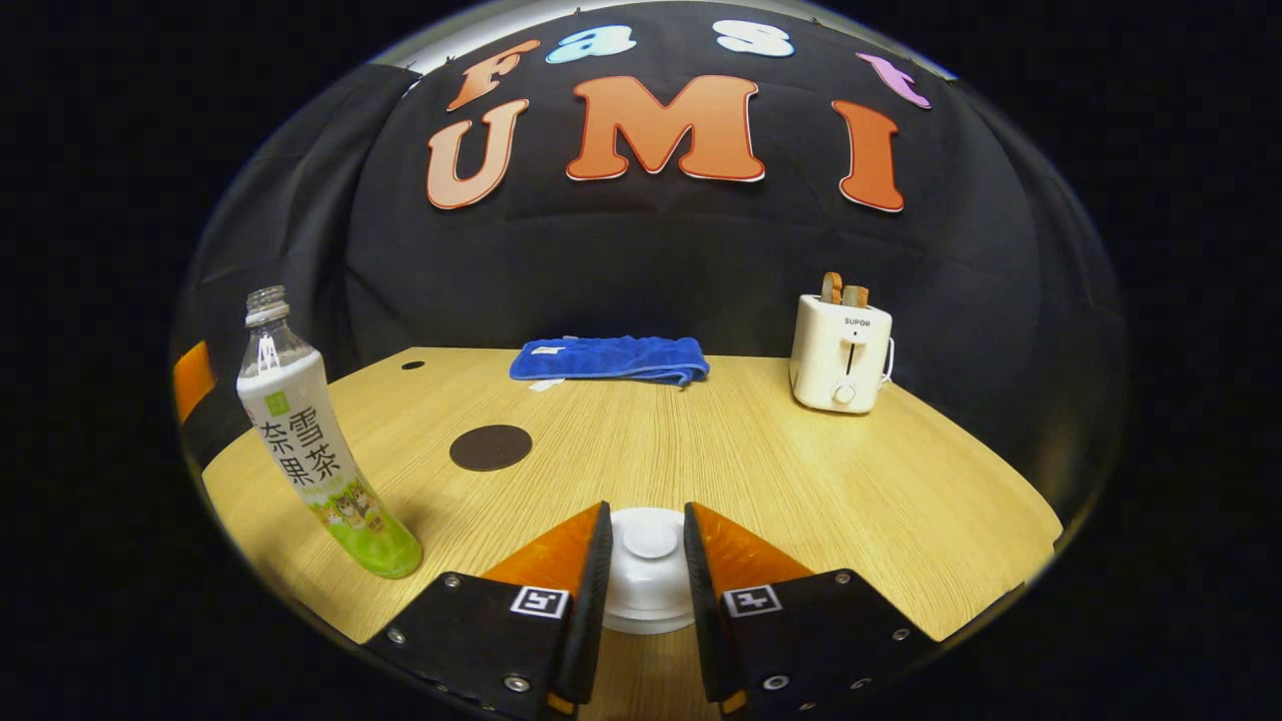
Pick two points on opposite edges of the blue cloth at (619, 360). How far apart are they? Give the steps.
Actual size ~ 34.6 cm
Opposite edges: (516, 359), (706, 362)
Size in the image = sqrt((706 - 516)**2 + (362 - 359)**2) = 190 px
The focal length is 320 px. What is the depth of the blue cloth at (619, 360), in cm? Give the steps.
Depth = focal length * actual size / size in the image = 320 * 34.6 / 190 = 58.3 cm
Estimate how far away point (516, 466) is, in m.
0.281
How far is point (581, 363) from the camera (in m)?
0.555
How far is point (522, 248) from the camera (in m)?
0.602
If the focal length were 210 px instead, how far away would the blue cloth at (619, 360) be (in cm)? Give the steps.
Depth = focal length * actual size / size in the image = 210 * 34.6 / 190 = 38.2 cm
